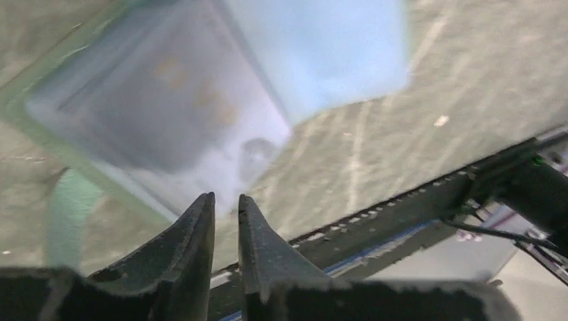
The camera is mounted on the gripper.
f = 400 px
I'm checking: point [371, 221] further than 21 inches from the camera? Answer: no
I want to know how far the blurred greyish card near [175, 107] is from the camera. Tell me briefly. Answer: Close to 5.6 inches.
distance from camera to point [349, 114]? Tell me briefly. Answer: 9.6 inches, roughly.
